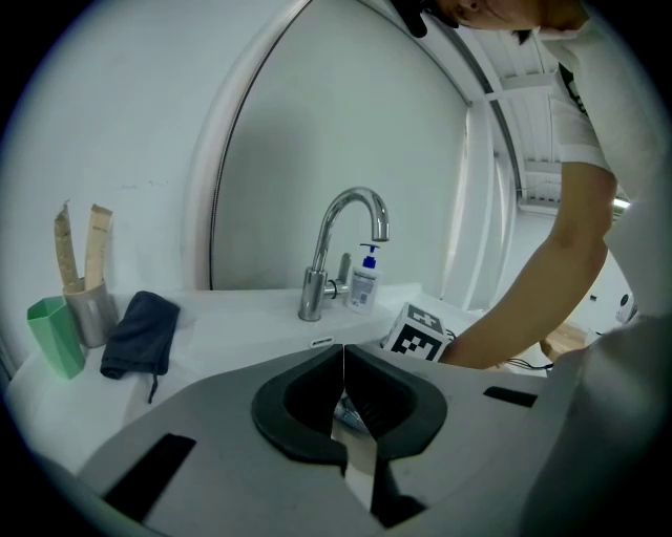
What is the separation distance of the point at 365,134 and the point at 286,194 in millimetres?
392

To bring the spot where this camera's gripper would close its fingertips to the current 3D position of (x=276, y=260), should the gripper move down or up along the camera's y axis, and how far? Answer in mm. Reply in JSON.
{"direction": "up", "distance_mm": 74}

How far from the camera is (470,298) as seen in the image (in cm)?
111.8

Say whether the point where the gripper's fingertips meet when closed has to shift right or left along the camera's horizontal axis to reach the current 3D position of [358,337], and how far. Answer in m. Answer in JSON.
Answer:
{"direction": "right", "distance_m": 0.035}

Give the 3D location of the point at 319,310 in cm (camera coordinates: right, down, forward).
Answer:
(-4.3, 9.2, 32.7)

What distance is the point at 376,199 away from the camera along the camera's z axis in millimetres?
205

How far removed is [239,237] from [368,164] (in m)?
0.507

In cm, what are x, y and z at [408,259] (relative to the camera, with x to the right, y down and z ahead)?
(35.5, -4.1, 77.7)

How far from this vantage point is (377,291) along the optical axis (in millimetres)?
379

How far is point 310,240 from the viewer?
497 mm

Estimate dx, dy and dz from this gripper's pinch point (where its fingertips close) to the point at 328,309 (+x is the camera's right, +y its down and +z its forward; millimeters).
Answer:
(-36, 50, 267)

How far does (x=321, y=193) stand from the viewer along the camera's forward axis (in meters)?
0.477

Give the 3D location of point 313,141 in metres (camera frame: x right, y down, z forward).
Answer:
(-0.083, -0.397, 0.417)

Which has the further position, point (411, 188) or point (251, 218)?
point (411, 188)

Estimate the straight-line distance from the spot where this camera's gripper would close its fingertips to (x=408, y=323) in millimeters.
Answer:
104

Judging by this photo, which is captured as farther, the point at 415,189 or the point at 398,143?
the point at 415,189

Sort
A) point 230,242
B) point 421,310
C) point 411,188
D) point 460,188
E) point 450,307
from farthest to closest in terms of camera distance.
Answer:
point 460,188 > point 411,188 > point 450,307 > point 230,242 > point 421,310

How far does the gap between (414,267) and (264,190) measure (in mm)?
780

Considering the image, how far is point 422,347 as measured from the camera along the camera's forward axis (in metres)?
0.168

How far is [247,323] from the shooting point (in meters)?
0.261

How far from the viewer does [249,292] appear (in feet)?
0.982

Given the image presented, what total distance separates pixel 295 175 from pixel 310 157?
0.254 ft

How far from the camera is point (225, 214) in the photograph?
35.8 centimetres

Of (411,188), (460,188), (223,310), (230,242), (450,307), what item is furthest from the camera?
(460,188)

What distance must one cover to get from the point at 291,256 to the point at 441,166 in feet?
3.291

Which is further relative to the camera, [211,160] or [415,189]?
[415,189]

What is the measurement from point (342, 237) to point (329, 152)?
29.2cm
